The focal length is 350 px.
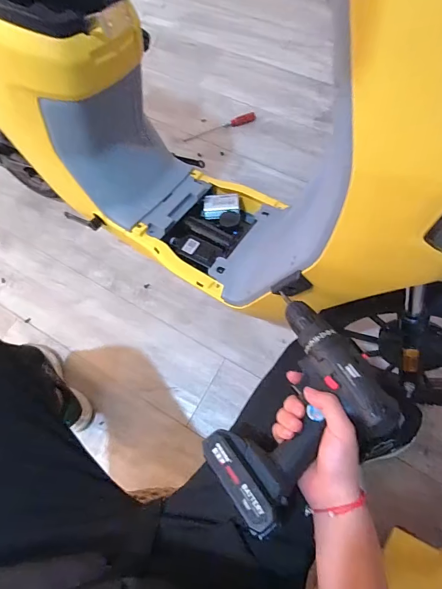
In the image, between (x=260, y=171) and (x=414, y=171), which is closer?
(x=414, y=171)

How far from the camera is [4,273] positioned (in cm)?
107.5

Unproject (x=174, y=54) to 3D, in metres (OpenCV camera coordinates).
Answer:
(-0.175, -0.912, 1.347)

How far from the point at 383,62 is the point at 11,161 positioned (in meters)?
1.000

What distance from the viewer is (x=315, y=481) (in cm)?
36.6

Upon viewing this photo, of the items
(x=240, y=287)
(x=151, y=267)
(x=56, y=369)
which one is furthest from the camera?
(x=151, y=267)

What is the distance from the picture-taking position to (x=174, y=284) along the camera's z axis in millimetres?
1014

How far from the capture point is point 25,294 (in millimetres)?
1052

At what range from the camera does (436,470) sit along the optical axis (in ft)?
2.707

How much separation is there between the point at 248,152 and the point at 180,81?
16.59 inches

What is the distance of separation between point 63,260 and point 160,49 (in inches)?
35.52

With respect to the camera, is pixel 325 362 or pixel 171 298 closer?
pixel 325 362

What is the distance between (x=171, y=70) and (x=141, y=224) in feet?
2.859

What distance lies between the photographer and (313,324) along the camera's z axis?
43.6 centimetres

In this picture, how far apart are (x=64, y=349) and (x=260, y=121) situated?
967mm

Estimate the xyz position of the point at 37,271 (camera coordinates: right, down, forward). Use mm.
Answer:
(-556, -71, 1075)

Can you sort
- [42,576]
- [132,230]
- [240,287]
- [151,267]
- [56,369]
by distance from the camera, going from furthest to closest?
[151,267] > [56,369] > [132,230] > [240,287] > [42,576]

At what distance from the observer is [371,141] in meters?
0.301

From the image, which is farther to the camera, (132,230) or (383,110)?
(132,230)

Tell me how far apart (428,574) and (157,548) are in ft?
1.840

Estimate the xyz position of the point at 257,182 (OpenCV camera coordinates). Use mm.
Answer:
(110, -342, 1078)

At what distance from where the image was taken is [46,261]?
3.545 ft

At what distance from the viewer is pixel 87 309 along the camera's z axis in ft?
3.331
